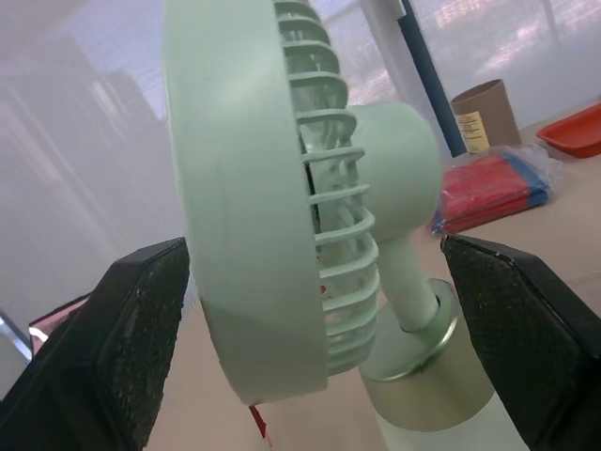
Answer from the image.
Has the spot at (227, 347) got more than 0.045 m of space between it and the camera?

yep

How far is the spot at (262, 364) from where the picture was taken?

0.09 m

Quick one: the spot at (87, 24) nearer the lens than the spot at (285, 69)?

nope

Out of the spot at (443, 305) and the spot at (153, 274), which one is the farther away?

the spot at (443, 305)

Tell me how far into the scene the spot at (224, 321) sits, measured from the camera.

0.08 m

